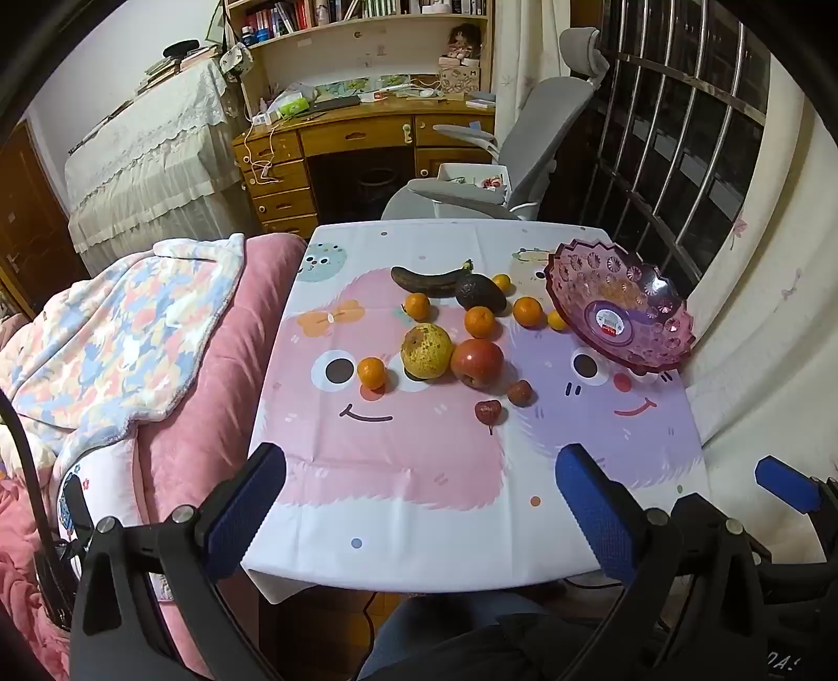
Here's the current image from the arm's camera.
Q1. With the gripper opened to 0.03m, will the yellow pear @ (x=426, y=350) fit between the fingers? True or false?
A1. false

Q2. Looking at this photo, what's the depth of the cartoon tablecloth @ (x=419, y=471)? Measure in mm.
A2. 369mm

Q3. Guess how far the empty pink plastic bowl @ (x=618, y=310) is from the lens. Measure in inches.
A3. 19.3in

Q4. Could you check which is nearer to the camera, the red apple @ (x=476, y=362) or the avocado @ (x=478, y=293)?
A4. the red apple

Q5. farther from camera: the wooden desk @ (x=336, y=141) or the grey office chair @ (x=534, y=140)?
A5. the wooden desk

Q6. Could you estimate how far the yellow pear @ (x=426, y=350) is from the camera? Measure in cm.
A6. 39.8cm

